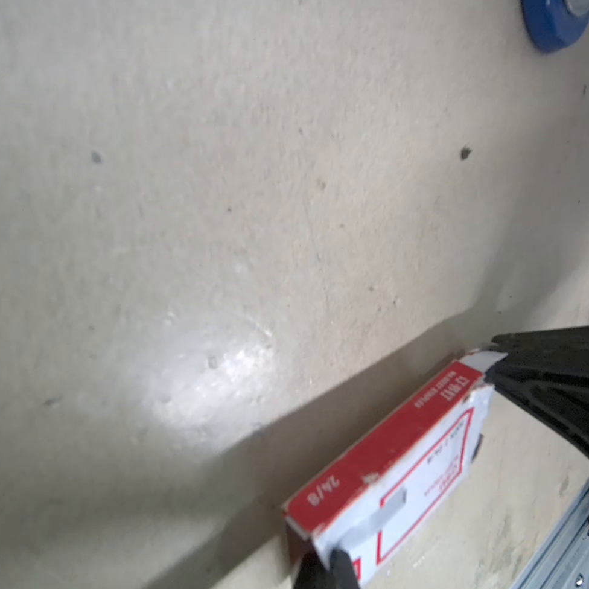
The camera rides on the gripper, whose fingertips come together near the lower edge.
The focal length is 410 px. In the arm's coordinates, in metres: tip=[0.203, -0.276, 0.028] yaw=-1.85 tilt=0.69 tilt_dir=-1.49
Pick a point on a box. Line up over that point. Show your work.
Box: at (382, 487)
Going straight down, the gripper lands at: (280, 536)
Offset right in the picture ~ 0.017 m
Offset up in the picture ~ 0.016 m
Picture right, in the arm's axes = (cos(yaw), sin(yaw)) = (cos(-1.85), sin(-1.85)) = (-0.276, -0.961)
Picture up, in the arm's axes = (-sin(yaw), cos(yaw)) = (0.961, -0.276)
Move = offset right * picture right + offset up * picture up = 0.017 * (-0.276, -0.961) + 0.016 * (0.961, -0.276) = (0.011, -0.021) m
Goal = tip + move = (0.203, -0.276) + (0.011, -0.021) = (0.214, -0.297) m
Length of the move = sqrt(0.011**2 + (-0.021)**2) = 0.024 m
Lined up to begin with (within 0.02 m)? 0.024 >= 0.02, so no
